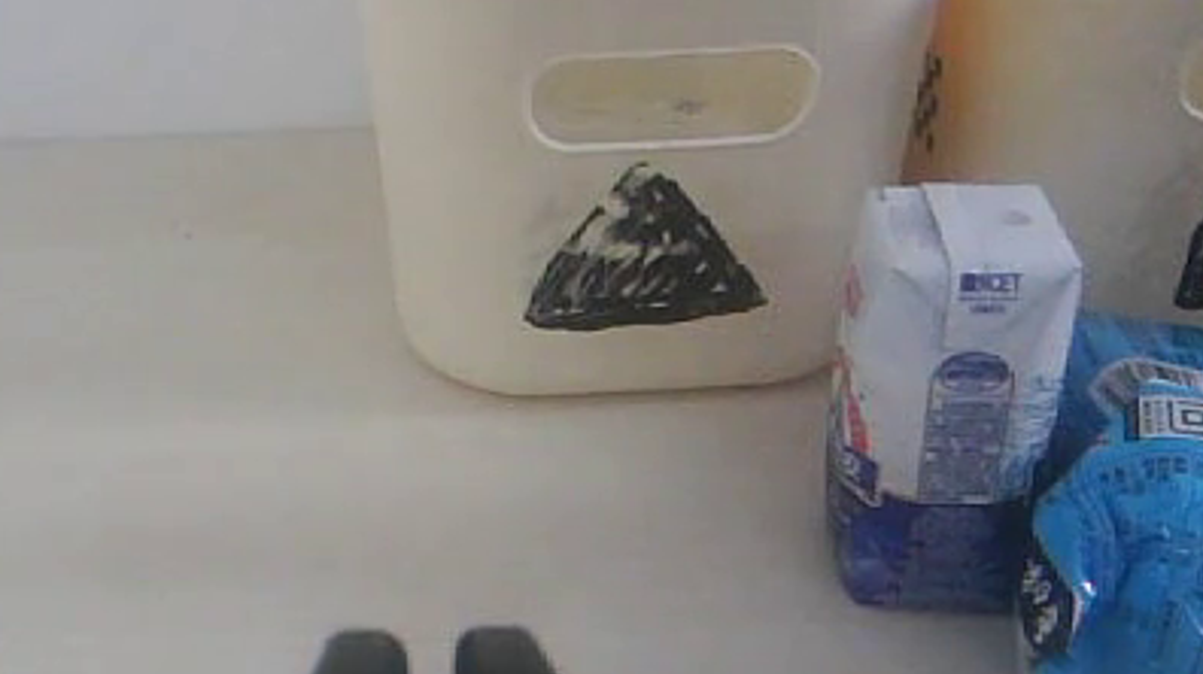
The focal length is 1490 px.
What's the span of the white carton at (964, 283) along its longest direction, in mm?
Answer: 110 mm
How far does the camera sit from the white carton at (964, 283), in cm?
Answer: 32.7 cm
